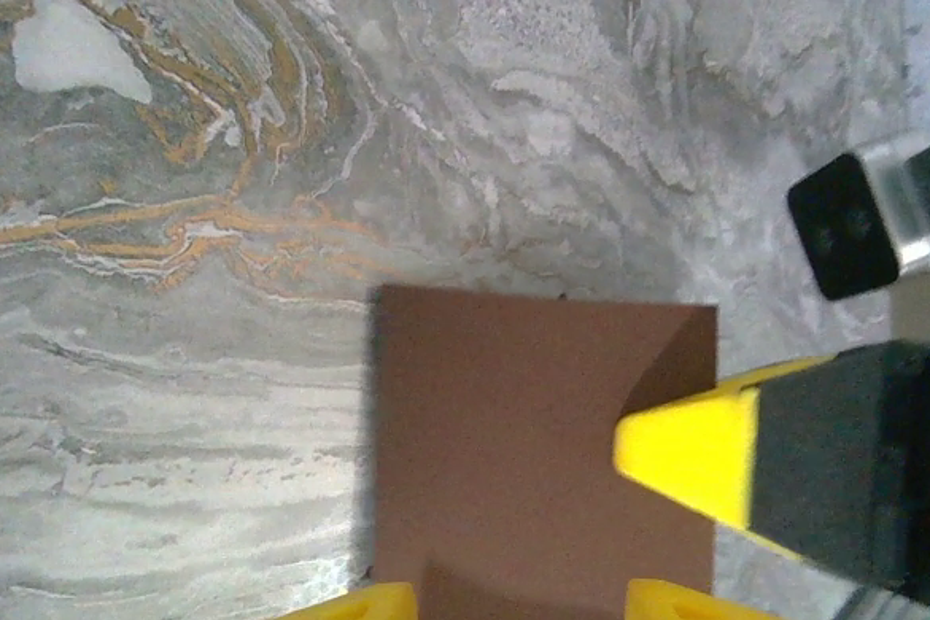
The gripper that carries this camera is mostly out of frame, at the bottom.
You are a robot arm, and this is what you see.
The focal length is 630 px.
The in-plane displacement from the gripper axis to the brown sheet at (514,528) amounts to 1 mm left and 33 mm down.
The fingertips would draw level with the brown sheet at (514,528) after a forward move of 62 mm.
